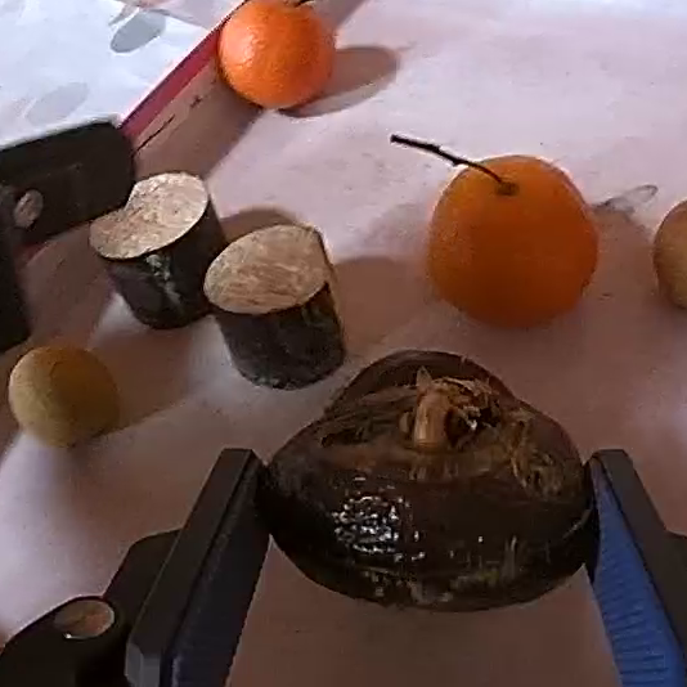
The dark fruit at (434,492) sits 4 inches from the camera.
